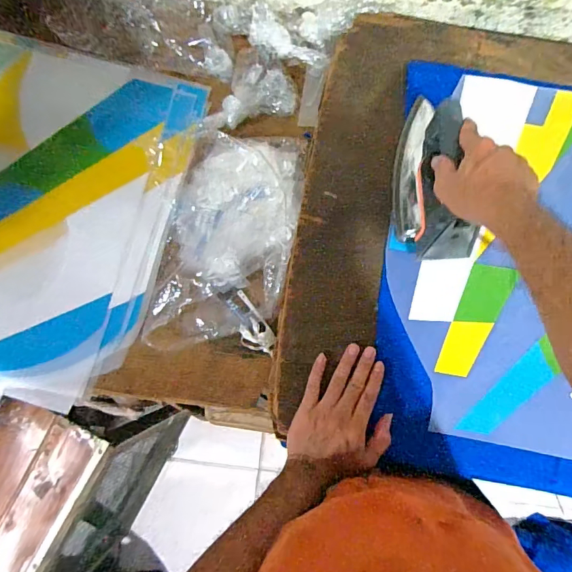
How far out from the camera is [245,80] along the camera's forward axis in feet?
2.054

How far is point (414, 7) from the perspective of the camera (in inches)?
23.92

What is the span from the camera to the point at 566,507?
119.1 centimetres

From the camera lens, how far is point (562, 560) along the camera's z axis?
3.612ft

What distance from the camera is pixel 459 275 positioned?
53.7 cm

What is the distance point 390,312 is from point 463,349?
107mm

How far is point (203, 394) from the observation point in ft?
1.869

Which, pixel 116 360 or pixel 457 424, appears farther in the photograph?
pixel 116 360

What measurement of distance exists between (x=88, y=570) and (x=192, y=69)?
1.222 meters

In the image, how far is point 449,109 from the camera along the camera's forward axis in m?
0.493

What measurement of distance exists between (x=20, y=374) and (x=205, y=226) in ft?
1.045

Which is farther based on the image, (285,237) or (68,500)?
(68,500)

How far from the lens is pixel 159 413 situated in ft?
3.117

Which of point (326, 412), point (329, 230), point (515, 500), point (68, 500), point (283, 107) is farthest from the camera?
point (515, 500)

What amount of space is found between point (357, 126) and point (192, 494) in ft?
4.345

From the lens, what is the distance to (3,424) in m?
0.788

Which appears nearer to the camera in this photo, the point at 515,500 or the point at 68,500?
the point at 68,500

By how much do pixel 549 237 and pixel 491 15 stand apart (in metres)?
0.463

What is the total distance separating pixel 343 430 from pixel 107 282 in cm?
38.2

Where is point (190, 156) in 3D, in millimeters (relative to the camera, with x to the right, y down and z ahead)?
(-135, -183, 598)

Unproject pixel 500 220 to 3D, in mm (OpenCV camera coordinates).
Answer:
(196, -59, 369)

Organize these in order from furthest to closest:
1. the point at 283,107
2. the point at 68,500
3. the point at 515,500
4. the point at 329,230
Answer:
the point at 515,500 > the point at 68,500 > the point at 283,107 > the point at 329,230

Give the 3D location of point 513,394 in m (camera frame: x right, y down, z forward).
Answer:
(0.288, 0.138, 0.505)
